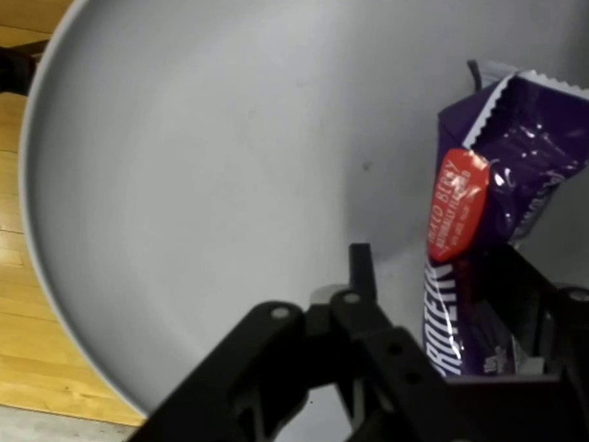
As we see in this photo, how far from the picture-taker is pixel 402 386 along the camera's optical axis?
81mm

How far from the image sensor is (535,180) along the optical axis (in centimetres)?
12.3

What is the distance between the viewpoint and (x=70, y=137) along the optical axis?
17.9 centimetres

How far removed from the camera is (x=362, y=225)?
182mm

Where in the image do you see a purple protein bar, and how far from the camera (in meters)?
[464, 201], 0.132 meters

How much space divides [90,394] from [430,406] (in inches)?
68.75

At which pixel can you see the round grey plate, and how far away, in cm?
(198,153), 18.0 cm

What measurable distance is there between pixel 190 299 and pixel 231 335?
4.29 inches

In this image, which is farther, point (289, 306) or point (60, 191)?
point (60, 191)

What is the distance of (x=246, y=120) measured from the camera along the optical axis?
0.171 metres

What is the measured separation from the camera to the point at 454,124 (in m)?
0.131

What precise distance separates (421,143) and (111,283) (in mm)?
142

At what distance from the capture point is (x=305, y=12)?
0.492ft

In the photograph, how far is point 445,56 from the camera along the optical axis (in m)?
0.148

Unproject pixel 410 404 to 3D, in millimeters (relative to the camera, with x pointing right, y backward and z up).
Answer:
(19, -77, -30)

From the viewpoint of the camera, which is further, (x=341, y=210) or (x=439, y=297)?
(x=341, y=210)

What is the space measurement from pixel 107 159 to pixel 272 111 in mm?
66

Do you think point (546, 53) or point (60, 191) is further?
point (60, 191)

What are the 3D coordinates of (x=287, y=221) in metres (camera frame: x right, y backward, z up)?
(-0.003, -0.187, 0.000)
